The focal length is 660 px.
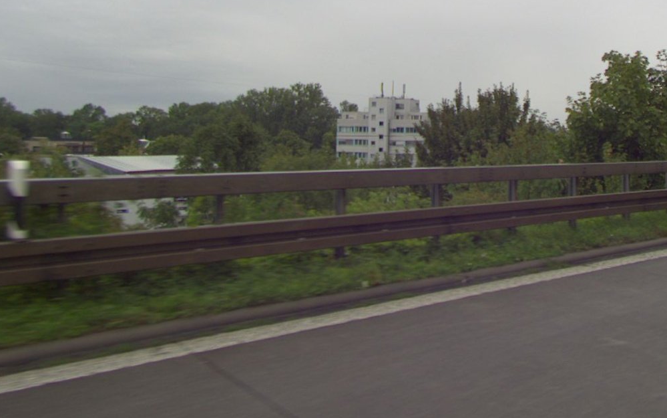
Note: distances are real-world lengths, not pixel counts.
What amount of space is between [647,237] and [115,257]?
42870 mm

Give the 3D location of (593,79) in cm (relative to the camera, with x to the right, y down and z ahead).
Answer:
(719, -340, 1734)

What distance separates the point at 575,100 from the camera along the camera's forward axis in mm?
18315

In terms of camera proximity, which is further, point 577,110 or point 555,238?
point 577,110

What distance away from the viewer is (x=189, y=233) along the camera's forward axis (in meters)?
5.84

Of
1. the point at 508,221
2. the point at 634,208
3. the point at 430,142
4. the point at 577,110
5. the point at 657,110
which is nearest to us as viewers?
the point at 508,221

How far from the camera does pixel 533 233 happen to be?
8.78 metres

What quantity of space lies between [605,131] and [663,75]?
3.05 meters

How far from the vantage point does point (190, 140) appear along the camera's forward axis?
25.3m

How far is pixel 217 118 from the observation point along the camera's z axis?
25451 mm

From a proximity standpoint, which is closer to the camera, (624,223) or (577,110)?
(624,223)

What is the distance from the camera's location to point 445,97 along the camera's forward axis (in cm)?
2507

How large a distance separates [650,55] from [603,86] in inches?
62.7

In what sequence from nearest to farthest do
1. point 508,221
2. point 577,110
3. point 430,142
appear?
point 508,221, point 577,110, point 430,142

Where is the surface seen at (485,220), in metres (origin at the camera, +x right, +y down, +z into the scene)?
(1.80, 0.14, 7.69)

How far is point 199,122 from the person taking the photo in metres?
25.7

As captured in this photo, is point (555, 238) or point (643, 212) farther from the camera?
point (643, 212)

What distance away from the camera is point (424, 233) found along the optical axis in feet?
23.6

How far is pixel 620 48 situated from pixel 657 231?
11.2m

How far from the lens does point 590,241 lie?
847 cm

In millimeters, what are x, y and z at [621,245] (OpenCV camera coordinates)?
(3816, 478, 8469)

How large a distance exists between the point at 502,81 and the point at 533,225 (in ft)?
49.7

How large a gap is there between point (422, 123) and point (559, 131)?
6.74 meters
